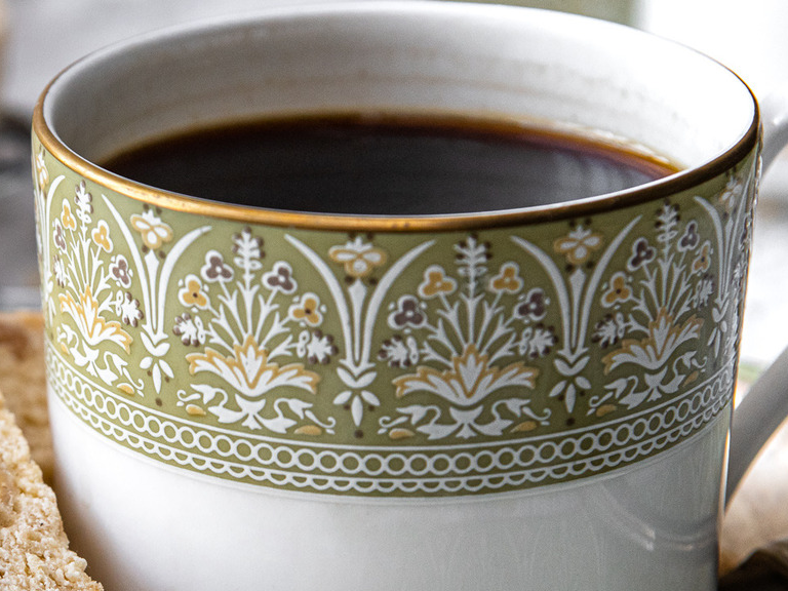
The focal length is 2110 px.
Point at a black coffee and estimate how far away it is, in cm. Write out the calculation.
Location: (385, 163)
Edges: (105, 163), (671, 167)
Size in the image = sqrt((671 - 105)^2 + (167 - 163)^2) = 566 px
Physical size ≈ 6.8 cm
Depth = focal length * physical size / size in the image = 2110 * 6.8 / 566 = 25.3 cm
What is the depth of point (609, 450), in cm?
21.3
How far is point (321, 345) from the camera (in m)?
0.205
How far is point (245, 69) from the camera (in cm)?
25.4
